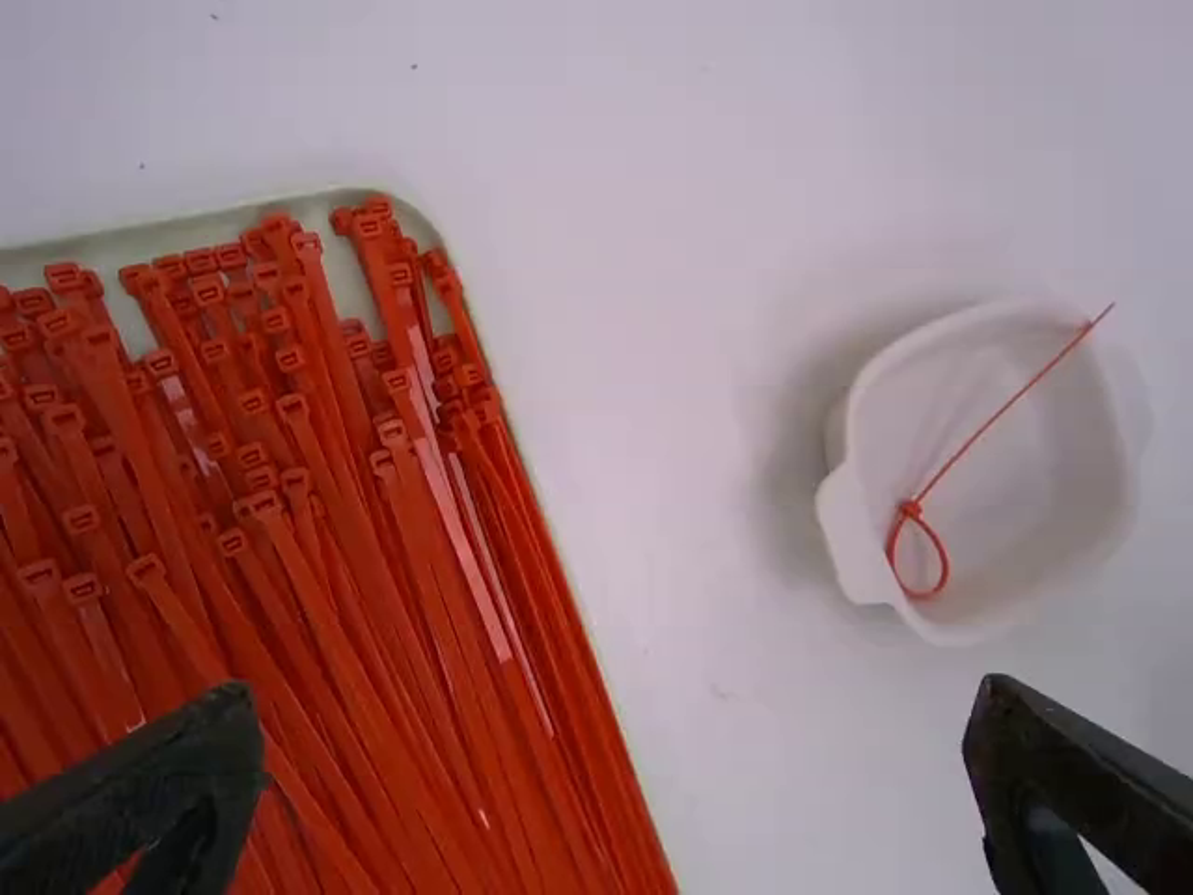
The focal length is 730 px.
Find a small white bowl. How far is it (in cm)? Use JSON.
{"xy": [1033, 508], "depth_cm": 40.7}
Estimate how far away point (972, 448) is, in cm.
39.4
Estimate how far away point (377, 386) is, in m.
0.260
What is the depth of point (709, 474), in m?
0.329
